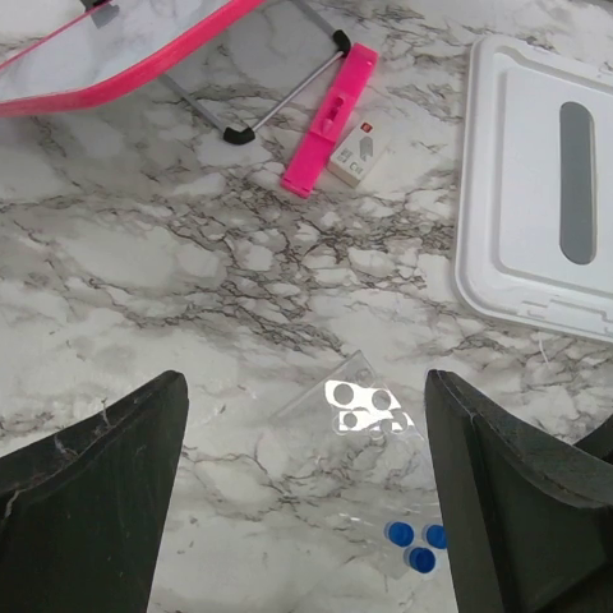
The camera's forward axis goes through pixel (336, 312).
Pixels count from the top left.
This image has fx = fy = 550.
In mm, how far is the lid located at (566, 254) from the fingertips along x, y and z, given camera axes x right, y down, z forward? Positive values mean it lies in that axis's positive direction from the fingertips.
(205, -69, 324)

What is the position of the pink bar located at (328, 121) relative to the gripper's fingertip point, as x, y, z in mm with camera axes x right, y down, z forward?
(1, -177, 308)

